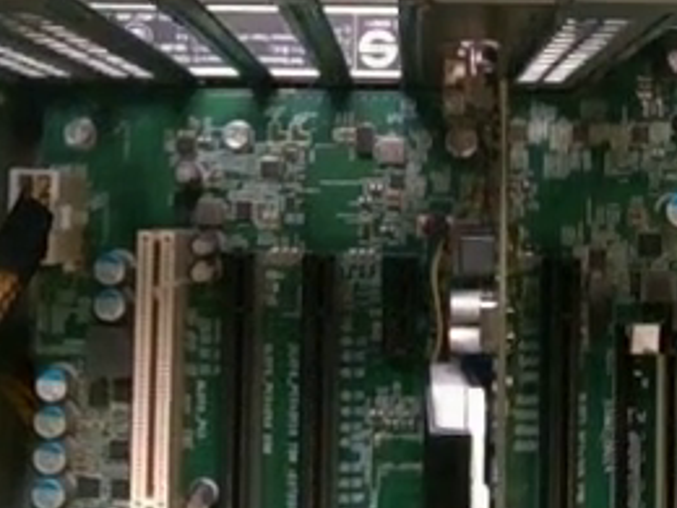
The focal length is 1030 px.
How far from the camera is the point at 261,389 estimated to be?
27.1cm

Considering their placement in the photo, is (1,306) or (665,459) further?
(665,459)

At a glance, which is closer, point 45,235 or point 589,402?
point 45,235

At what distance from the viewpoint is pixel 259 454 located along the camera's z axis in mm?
272

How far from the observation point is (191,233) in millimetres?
267

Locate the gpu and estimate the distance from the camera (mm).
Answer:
[469,282], 206 mm

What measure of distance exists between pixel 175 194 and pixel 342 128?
4.7 cm

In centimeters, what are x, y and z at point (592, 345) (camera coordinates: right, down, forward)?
(6.6, 2.3, 26.5)

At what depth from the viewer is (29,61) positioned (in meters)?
0.23

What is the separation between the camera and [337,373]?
0.884ft

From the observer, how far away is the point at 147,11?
0.599ft

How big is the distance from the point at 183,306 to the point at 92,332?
0.03 meters

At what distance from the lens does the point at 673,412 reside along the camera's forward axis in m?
0.26

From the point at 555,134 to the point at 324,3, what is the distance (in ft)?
0.38

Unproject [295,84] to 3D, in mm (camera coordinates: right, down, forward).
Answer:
(-11, -44, 267)

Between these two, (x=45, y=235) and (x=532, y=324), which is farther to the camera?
(x=532, y=324)

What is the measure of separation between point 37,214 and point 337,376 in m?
0.09

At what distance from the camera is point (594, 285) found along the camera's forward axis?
264mm
